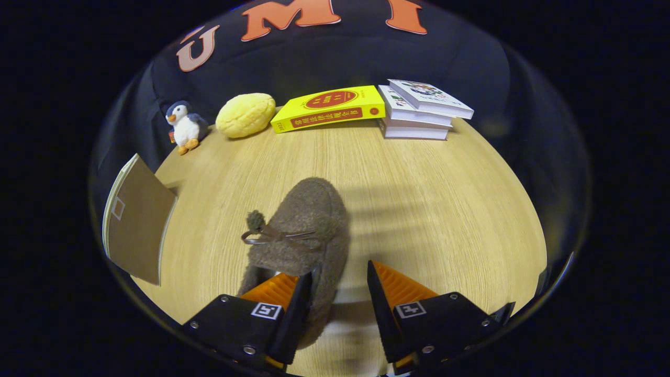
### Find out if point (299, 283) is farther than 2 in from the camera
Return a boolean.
True

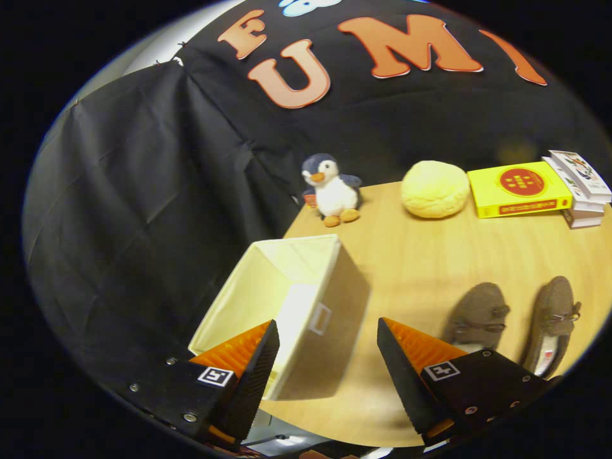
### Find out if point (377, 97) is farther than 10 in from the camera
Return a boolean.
True

